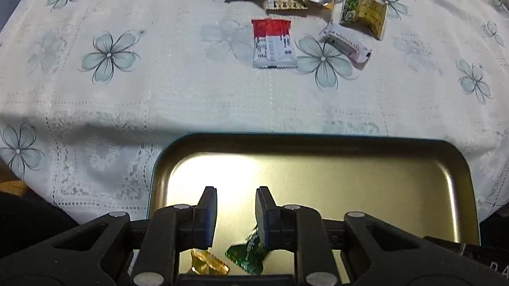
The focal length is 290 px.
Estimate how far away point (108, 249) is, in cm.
7.1
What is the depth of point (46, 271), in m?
0.054
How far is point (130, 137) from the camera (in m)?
0.292
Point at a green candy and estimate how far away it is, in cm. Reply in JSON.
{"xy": [247, 255], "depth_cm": 21.9}
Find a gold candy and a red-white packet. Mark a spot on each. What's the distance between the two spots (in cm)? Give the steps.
Gold candy: pixel (208, 262), depth ≈ 21.4 cm
Red-white packet: pixel (273, 43), depth ≈ 31.5 cm
Offset in the image plane ≈ 20.8 cm
Depth offset = 31.5 − 21.4 = 10.1 cm
Total distance = √(offset in the image plane² + depth offset²) = √(20.8² + 10.1²) = 23.1 cm
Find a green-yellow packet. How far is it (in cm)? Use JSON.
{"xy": [363, 12], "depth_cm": 32.4}
